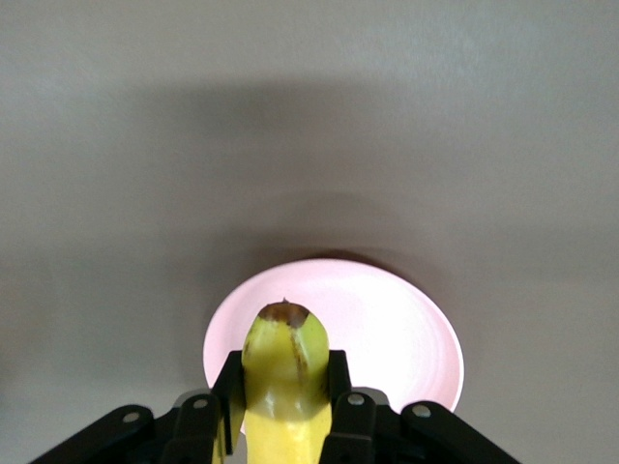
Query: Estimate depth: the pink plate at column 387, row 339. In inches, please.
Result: 11.2 inches
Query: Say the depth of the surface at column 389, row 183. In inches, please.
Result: 9.8 inches
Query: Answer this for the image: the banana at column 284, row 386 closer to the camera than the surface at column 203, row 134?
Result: Yes
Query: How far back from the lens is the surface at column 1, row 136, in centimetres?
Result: 26.8 centimetres
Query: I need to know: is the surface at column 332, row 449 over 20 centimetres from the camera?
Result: No
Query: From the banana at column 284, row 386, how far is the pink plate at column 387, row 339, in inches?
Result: 6.4 inches
